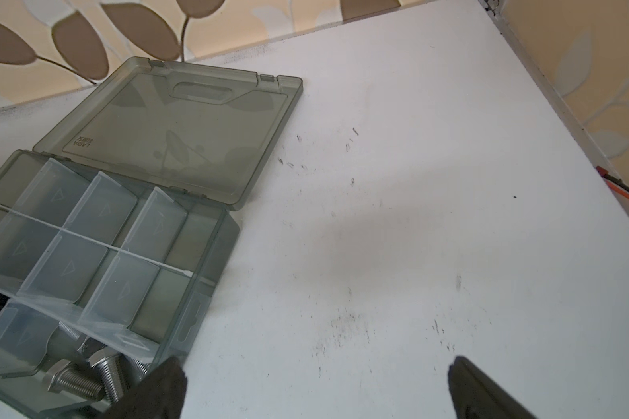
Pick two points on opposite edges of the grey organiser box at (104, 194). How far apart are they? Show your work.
Actual size ≈ 42.9 cm
Edges: (13, 407), (162, 62)
Size in the image = sqrt((162 - 13)^2 + (407 - 62)^2) = 376 px
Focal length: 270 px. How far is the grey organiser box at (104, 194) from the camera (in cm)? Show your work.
Distance = focal length * actual size / size in the image = 270 * 42.9 / 376 = 30.8 cm
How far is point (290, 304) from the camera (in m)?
0.260
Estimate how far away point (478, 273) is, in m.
0.249
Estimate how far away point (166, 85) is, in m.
0.406
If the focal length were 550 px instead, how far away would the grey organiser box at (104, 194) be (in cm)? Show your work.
Distance = focal length * actual size / size in the image = 550 * 42.9 / 376 = 62.8 cm
